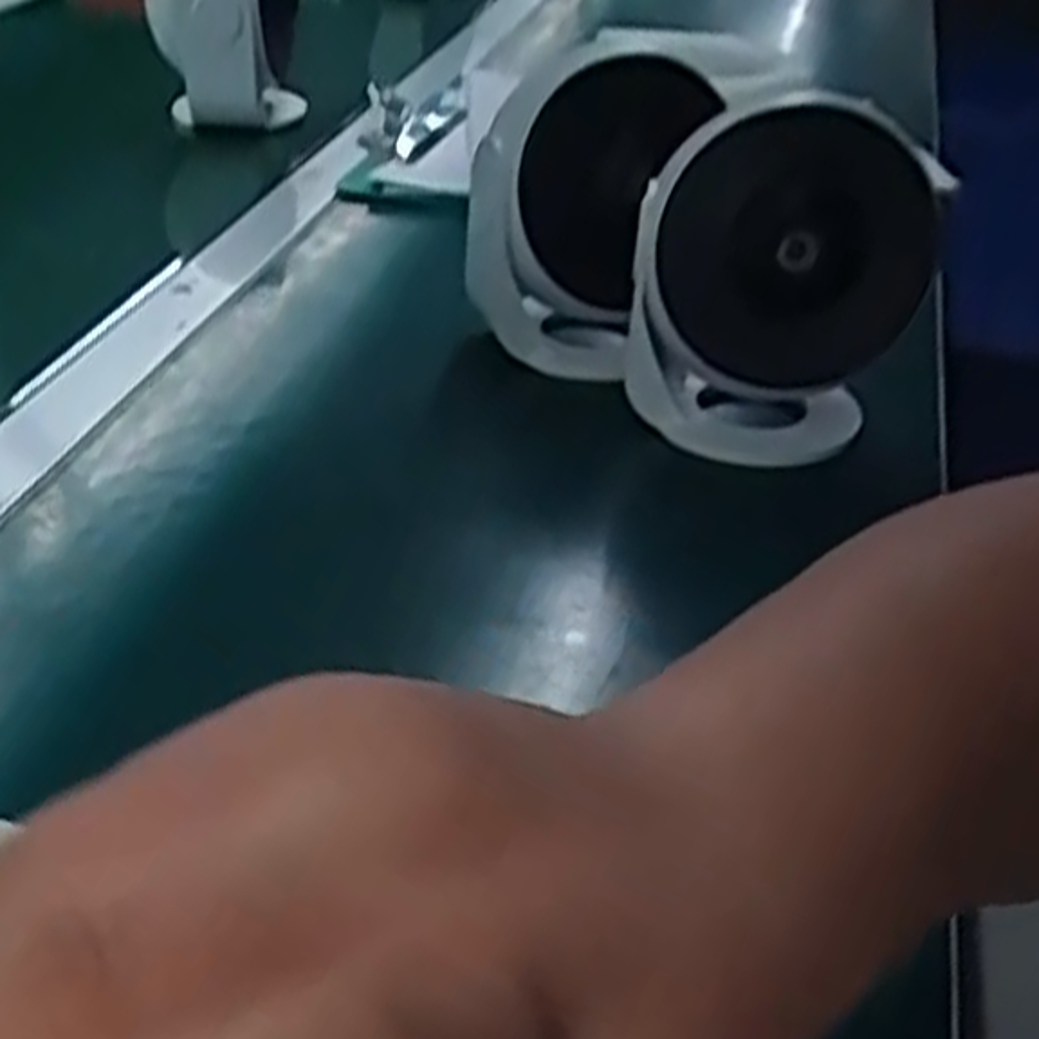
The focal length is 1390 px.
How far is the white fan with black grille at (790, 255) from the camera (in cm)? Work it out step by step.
Edge pixels: (790, 89), (790, 467)
Real size: about 15.8 cm
Size in the image = 467 - 89 = 378 px
Depth = focal length * real size / size in the image = 1390 * 15.8 / 378 = 58.1 cm
